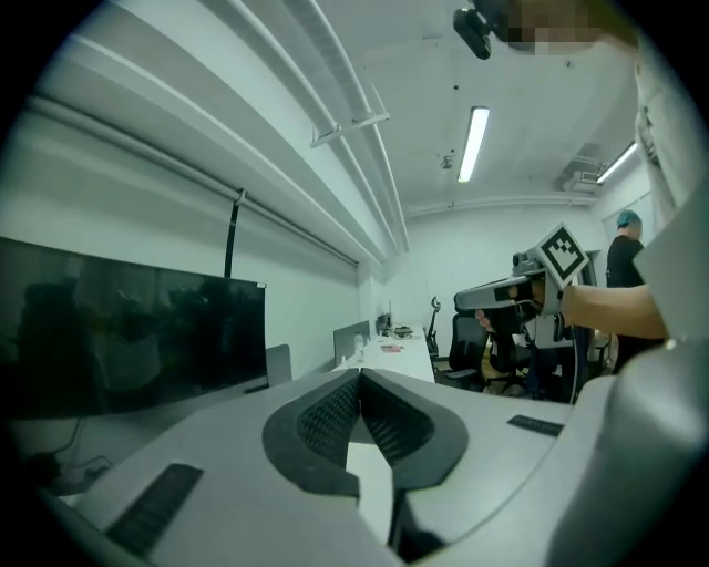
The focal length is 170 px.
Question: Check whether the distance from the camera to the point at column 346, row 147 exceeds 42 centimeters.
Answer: Yes.

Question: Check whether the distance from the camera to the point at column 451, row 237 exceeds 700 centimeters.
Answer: No.

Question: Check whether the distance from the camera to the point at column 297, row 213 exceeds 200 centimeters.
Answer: No.

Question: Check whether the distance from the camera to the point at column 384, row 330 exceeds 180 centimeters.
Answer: Yes.

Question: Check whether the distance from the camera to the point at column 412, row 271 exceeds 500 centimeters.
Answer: No.

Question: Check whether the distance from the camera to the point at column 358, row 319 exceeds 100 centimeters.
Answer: Yes.

